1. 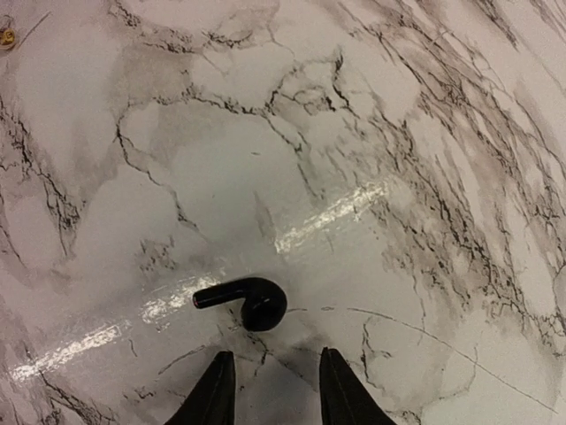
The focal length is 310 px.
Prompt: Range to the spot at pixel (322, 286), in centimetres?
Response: 10.8 cm

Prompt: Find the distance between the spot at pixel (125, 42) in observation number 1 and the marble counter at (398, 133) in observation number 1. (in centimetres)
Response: 12.8 cm

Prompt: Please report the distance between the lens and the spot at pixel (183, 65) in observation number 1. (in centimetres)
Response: 11.4 cm

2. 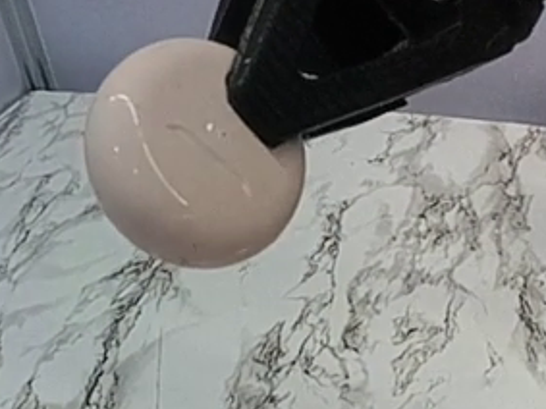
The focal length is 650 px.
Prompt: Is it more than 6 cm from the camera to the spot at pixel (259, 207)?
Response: yes

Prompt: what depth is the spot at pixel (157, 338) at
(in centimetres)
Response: 44.9 cm

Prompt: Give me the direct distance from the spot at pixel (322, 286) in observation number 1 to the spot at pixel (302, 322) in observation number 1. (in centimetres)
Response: 1.5 cm

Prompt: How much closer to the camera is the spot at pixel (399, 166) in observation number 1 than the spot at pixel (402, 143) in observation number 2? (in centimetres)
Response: 49.3 cm

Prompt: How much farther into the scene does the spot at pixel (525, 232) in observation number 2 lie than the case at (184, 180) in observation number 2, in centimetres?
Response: 36.3 cm

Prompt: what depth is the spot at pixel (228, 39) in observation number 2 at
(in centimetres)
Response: 16.4 cm

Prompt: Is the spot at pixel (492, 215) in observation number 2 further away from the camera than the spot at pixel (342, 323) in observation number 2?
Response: yes

